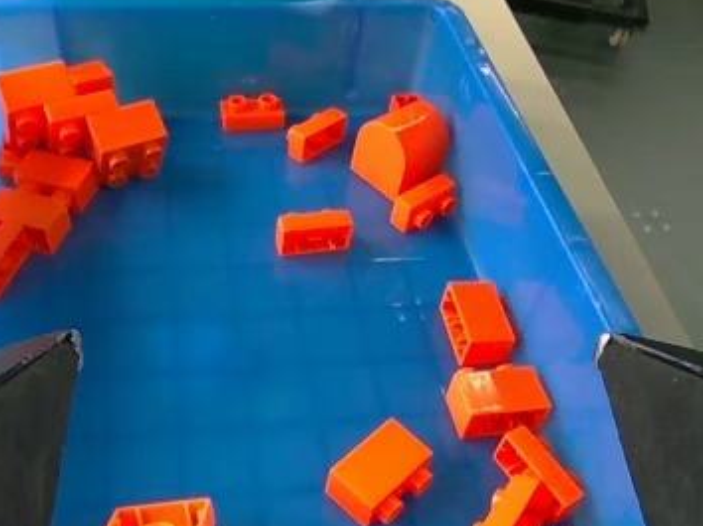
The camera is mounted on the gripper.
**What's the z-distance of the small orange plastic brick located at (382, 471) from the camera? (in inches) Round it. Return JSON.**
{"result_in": 10}

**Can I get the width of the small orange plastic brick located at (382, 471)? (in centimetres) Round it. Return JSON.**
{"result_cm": 2}

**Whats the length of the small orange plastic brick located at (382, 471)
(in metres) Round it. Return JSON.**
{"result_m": 0.03}

